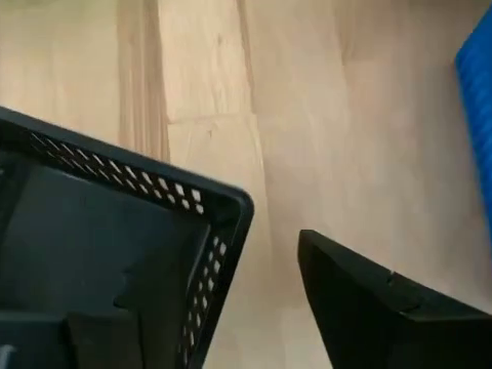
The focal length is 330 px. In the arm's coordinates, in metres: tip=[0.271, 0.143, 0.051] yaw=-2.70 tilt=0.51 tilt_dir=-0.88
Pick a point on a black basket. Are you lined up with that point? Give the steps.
Black basket: pixel (36, 218)
Where the gripper would land: (244, 242)
Gap right in the image ≈ -0.110 m
Gap up in the image ≈ 0.009 m
Image right, in the arm's axes = (cos(yaw), sin(yaw)) = (cos(-2.70), sin(-2.70)) = (-0.904, -0.427)
Image up, in the arm's axes = (-sin(yaw), cos(yaw)) = (0.427, -0.904)
Move = gap right × image right + gap up × image up = -0.110 × (-0.904, -0.427) + 0.009 × (0.427, -0.904) = (0.103, 0.039) m
Goal = tip + move = (0.271, 0.143) + (0.103, 0.039) = (0.374, 0.182) m
Length of the move = √(0.103² + 0.039²) = 0.110 m
Lined up (within 0.02 m)? 0.110 ≥ 0.02, so no
